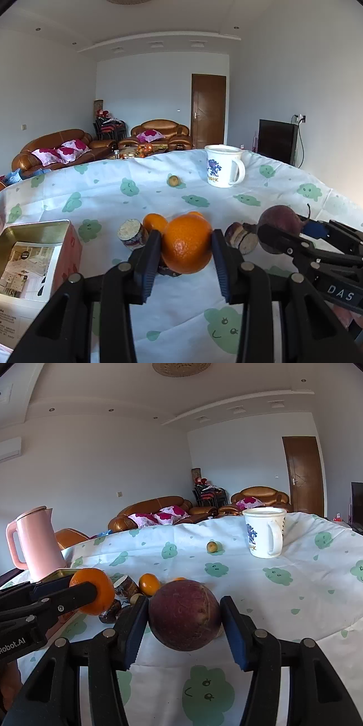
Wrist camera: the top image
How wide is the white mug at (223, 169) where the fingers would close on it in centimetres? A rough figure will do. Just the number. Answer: 10
